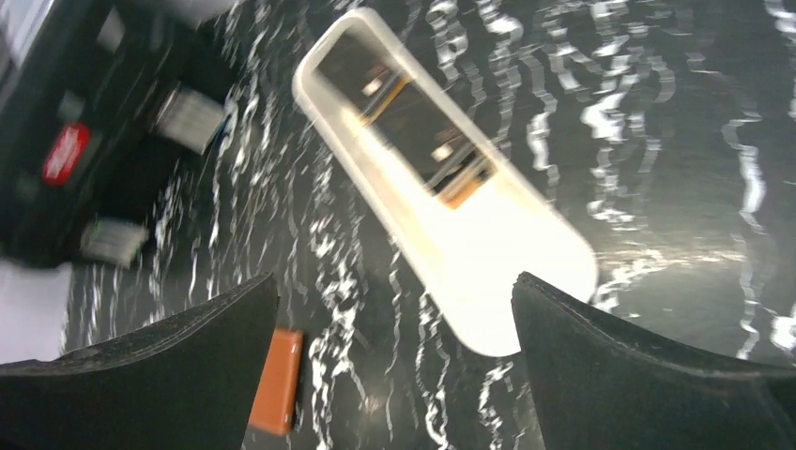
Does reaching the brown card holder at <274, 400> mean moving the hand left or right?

Left.

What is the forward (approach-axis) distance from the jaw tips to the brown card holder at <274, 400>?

0.060 m.

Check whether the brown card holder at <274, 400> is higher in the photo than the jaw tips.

No.

